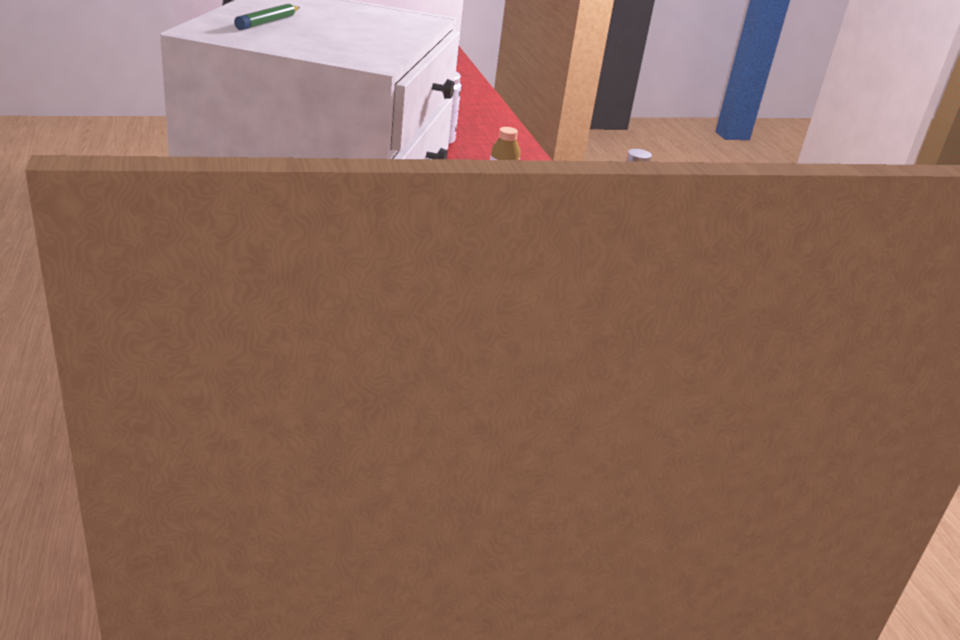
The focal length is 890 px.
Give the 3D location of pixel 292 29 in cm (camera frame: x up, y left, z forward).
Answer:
(37.9, 24.5, 116.7)

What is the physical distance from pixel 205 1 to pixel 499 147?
1091 millimetres

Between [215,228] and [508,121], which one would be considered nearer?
[215,228]

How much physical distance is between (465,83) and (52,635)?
1413 millimetres

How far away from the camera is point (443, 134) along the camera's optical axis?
53.16 inches

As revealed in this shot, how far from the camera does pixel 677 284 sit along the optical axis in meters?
0.596

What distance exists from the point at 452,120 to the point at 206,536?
1216 mm

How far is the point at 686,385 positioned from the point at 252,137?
70.0cm

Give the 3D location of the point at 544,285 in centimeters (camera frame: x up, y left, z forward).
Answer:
(2.2, -4.1, 56.9)

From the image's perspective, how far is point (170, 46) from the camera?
1083mm

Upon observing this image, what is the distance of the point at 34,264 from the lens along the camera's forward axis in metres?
2.640

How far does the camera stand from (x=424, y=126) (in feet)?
4.068

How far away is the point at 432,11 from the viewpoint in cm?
233.1

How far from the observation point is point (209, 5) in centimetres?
218.7

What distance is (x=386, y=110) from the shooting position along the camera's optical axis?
3.502ft

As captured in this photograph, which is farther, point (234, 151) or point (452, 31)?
point (452, 31)

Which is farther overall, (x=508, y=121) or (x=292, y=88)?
(x=508, y=121)
